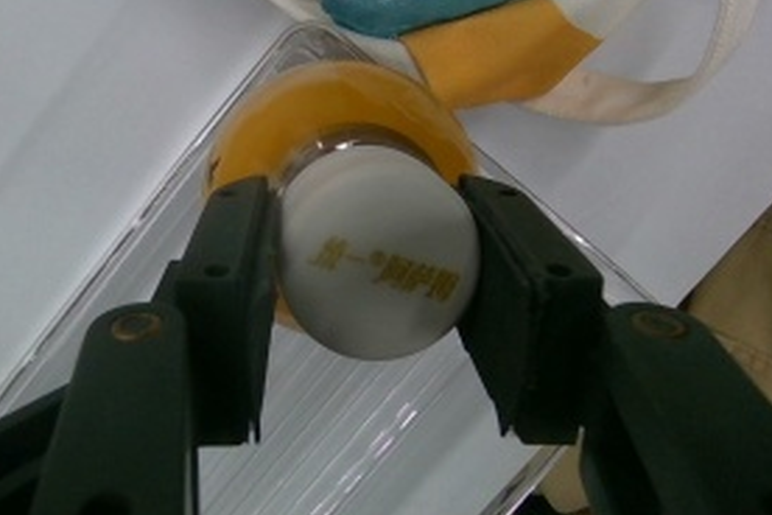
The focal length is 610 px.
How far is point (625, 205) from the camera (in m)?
0.267
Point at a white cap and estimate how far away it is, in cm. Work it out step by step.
Position in the image: (379, 247)
Edge pixels: (281, 249), (476, 249)
Size in pixels = 476 − 281 = 195 px
True size ≈ 2.8 cm
Depth = focal length × true size ÷ size in pixels = 610 × 2.8 ÷ 195 = 8.8 cm
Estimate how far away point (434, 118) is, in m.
0.126
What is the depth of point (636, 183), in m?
0.265
